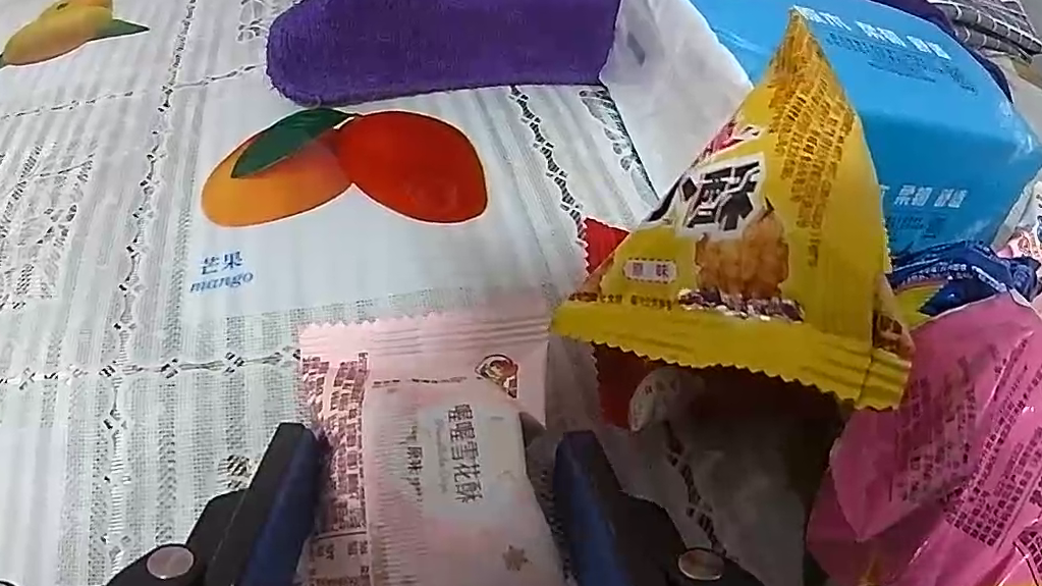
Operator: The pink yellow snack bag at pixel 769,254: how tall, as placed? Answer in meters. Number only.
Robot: 0.073
